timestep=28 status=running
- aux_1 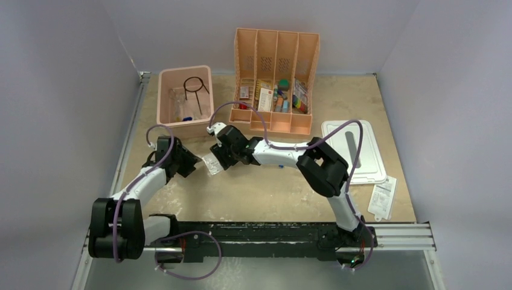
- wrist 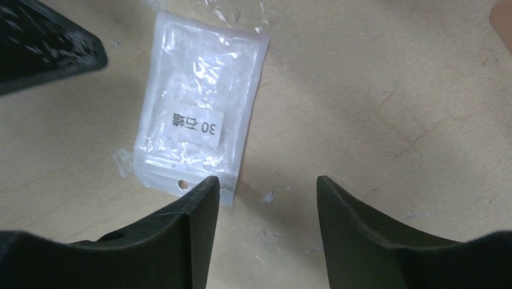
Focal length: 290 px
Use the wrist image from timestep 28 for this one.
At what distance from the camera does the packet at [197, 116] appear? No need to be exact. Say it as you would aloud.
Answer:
sixteen centimetres
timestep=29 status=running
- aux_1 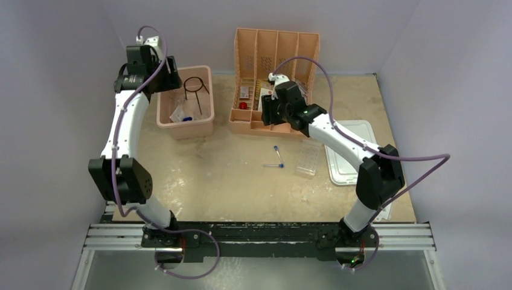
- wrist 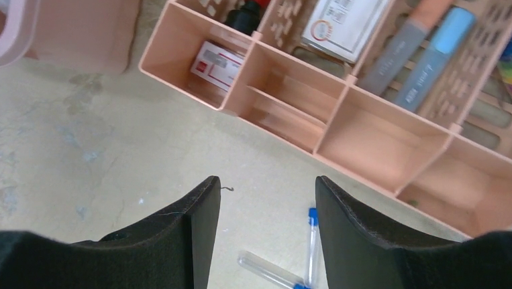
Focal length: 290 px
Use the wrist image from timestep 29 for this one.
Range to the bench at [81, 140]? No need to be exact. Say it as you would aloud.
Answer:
thirty-seven centimetres
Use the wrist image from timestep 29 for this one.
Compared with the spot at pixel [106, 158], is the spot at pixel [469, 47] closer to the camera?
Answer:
yes
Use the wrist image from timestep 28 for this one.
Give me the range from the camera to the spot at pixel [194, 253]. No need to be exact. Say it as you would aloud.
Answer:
ten centimetres
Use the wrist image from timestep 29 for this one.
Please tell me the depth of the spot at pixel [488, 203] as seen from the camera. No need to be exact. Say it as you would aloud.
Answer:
twenty-five centimetres
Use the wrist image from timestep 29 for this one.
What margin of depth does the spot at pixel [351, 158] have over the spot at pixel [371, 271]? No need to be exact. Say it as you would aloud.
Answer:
twenty centimetres
